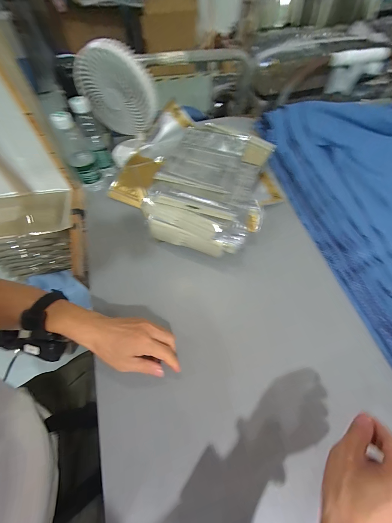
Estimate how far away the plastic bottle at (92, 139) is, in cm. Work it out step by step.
Edge pixels: (76, 96), (114, 172)
True size ≈ 21.1 cm
Size in pixels = √((114 - 76)² + (172 - 96)²) = 85 px
Focal length ≈ 210 px
Distance = focal length × true size / size in pixels = 210 × 21.1 / 85 = 52.1 cm
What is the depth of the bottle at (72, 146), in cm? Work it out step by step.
Edge pixels: (57, 111), (96, 190)
True size ≈ 20.7 cm
Size in pixels = √((96 - 57)² + (190 - 111)²) = 88 px
Distance = focal length × true size / size in pixels = 210 × 20.7 / 88 = 49.4 cm
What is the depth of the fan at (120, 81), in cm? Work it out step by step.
Edge pixels: (86, 43), (148, 130)
True size ≈ 22.7 cm
Size in pixels = √((148 - 86)² + (130 - 43)²) = 107 px
Distance = focal length × true size / size in pixels = 210 × 22.7 / 107 = 44.6 cm
